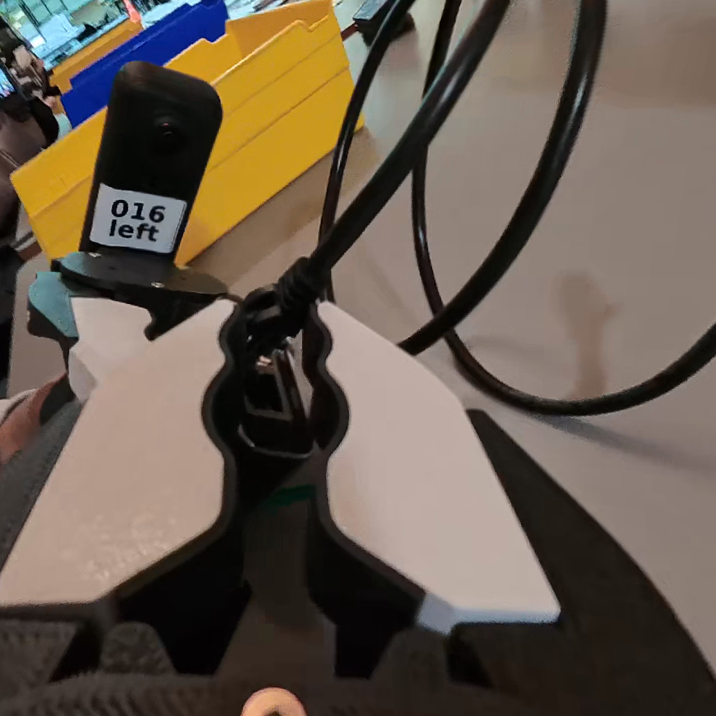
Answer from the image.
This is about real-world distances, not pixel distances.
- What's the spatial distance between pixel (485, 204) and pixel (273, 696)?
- 31.3 cm.
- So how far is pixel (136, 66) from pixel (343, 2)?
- 78.3 cm.
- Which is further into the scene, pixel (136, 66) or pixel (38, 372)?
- Pixel (38, 372).
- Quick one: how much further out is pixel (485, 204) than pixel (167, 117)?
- 11.6 cm.
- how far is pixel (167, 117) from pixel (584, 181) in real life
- 21.5 cm.
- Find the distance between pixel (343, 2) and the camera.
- 85.1 cm.
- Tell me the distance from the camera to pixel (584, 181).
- 30.9 cm.
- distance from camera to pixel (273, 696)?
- 5.3 cm.
